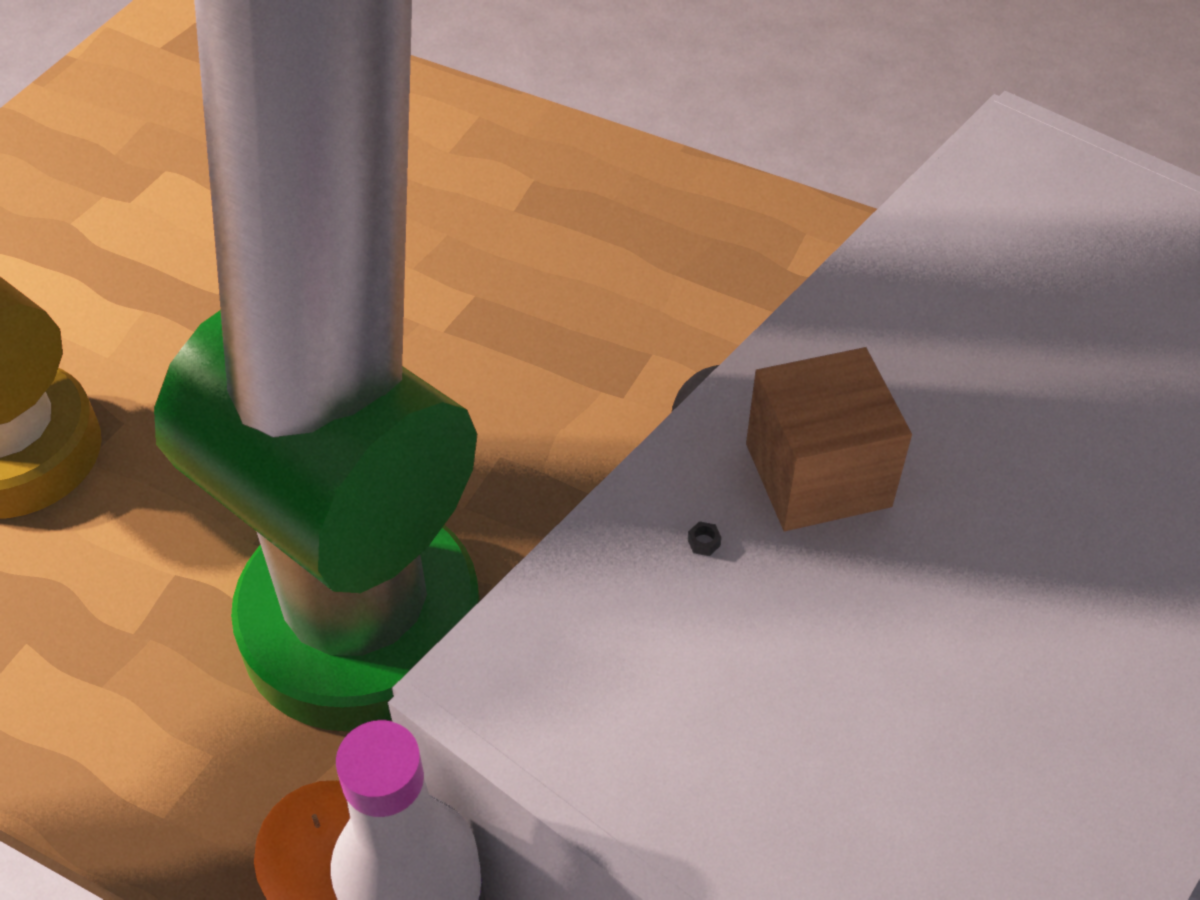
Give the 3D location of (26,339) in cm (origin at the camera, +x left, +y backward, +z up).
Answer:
(31.8, -79.6, 6.1)

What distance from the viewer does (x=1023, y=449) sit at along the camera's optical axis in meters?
0.664

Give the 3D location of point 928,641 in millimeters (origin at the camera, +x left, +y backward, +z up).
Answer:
(-137, -600, -80)

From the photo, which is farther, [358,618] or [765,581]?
[358,618]

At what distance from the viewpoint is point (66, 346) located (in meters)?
0.955

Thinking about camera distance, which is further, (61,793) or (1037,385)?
(61,793)

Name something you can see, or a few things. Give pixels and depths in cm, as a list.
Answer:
- nut (707, 531): 63.1 cm

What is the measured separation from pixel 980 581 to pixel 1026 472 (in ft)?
0.220

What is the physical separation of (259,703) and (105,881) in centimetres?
11.9

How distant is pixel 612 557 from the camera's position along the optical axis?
2.053 ft

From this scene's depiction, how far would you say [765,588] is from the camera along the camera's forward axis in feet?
2.021

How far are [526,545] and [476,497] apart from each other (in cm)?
4.8

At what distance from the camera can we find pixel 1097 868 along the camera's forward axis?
1.766 feet

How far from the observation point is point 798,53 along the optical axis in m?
2.301

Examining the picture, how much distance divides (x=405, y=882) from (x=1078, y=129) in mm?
551

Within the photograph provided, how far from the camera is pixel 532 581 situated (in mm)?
618

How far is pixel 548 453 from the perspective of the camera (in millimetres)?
900

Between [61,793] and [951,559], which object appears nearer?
[951,559]
